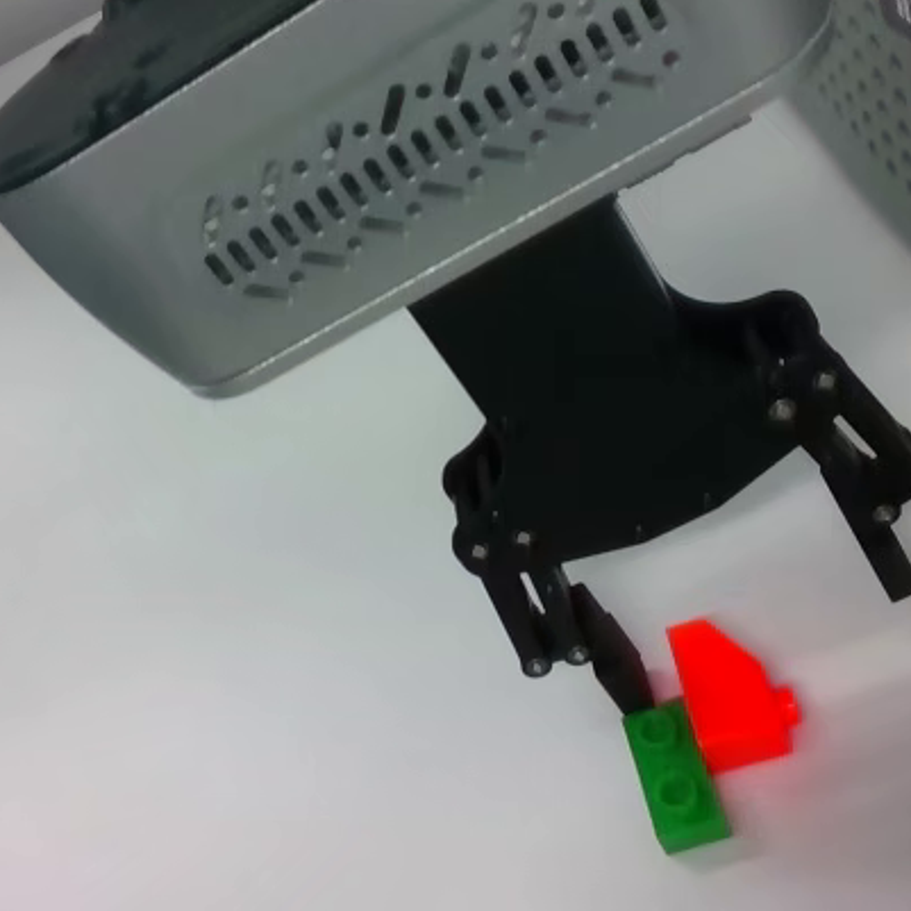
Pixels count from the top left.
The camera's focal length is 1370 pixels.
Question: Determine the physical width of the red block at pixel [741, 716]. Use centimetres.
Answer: 1.9 centimetres

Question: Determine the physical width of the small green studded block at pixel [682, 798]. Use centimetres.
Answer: 1.4 centimetres

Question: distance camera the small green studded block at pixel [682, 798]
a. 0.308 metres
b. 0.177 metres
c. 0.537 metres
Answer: a

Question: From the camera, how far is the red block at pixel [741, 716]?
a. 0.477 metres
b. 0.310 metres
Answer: b

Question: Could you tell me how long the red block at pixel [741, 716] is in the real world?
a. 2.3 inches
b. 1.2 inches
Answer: b

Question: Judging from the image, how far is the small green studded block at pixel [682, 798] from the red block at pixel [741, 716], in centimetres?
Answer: 2.2 centimetres

